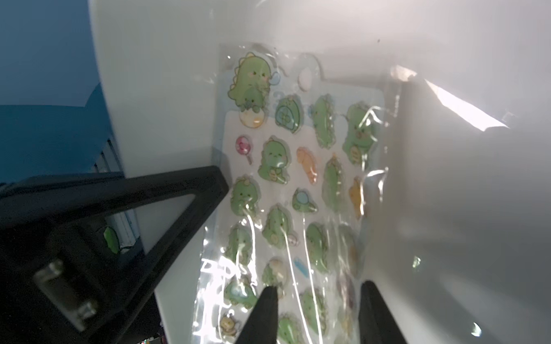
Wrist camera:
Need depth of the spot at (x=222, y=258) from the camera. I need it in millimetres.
132 millimetres.

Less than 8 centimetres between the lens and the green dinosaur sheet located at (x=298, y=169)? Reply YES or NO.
NO.

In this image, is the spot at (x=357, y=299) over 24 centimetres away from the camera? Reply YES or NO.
NO.

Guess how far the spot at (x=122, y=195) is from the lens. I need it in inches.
5 inches.

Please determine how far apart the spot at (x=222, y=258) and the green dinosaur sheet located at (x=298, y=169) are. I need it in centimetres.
5 centimetres.

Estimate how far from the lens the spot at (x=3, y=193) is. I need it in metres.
0.11 metres.

